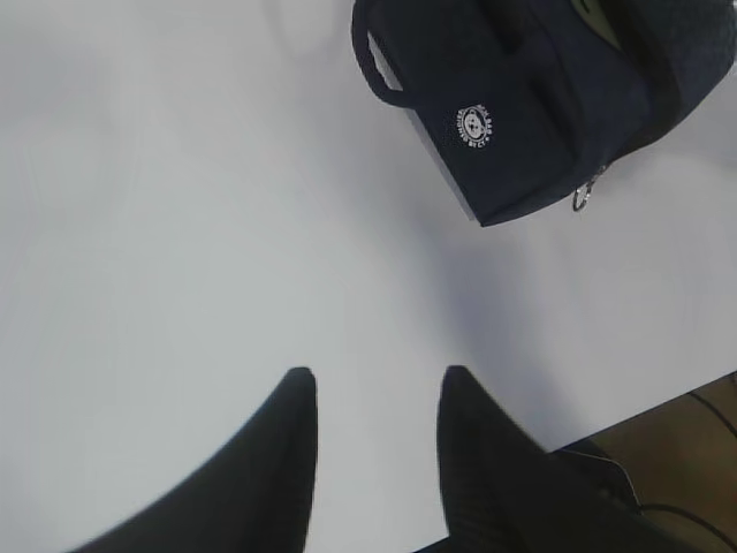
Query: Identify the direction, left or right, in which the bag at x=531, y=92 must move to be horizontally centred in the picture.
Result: left
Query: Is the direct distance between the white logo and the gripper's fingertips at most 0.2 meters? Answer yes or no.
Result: no
